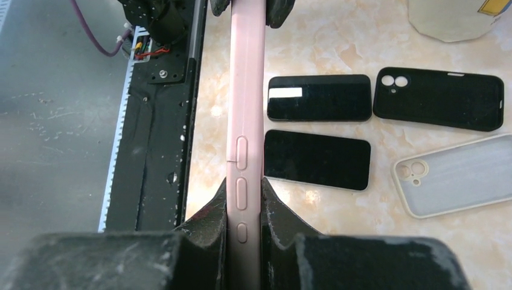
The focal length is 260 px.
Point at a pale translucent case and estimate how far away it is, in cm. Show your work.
Location: (464, 182)
Endpoints: (450, 147), (463, 209)
Apparent span = √((463 - 450)² + (209 - 147)²) = 63 px
True span ≈ 7.7 cm
Depth = focal length × true span / apparent span = 260 × 7.7 / 63 = 31.8 cm
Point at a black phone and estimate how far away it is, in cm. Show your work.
Location: (317, 159)
Endpoints: (313, 183), (319, 134)
Apparent span = √((319 - 313)² + (183 - 134)²) = 49 px
True span ≈ 6.8 cm
Depth = focal length × true span / apparent span = 260 × 6.8 / 49 = 36.1 cm
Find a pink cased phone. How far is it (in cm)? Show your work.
Location: (244, 156)
Endpoints: (227, 144), (263, 145)
Apparent span = √((263 - 227)² + (145 - 144)²) = 36 px
True span ≈ 1.2 cm
Depth = focal length × true span / apparent span = 260 × 1.2 / 36 = 8.7 cm
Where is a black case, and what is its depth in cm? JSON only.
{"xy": [448, 99], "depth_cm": 34.6}
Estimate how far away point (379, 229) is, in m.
0.326
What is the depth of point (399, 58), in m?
0.379
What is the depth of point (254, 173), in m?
0.091
